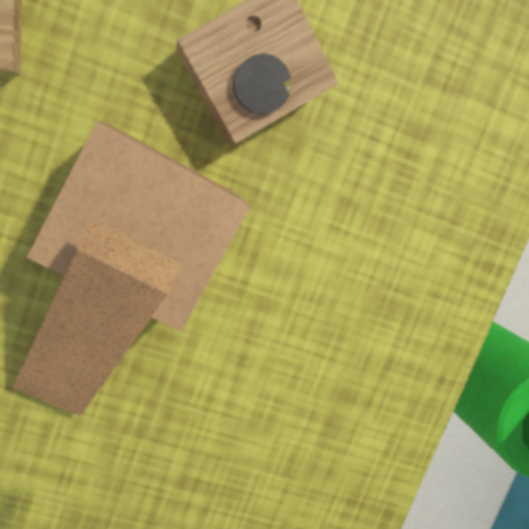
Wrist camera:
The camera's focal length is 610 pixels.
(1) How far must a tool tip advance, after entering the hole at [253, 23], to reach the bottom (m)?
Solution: approx. 0.005 m
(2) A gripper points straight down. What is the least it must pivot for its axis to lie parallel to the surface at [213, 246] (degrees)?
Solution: approx. 90 degrees
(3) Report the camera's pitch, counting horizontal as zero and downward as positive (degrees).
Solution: approx. 75 degrees
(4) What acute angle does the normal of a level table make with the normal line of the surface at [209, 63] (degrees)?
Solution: approx. 0 degrees
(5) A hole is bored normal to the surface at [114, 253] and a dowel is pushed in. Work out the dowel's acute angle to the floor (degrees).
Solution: approx. 39 degrees
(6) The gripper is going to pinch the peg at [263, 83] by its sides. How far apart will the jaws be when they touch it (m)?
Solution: approx. 0.033 m
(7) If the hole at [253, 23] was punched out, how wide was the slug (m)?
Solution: approx. 0.009 m
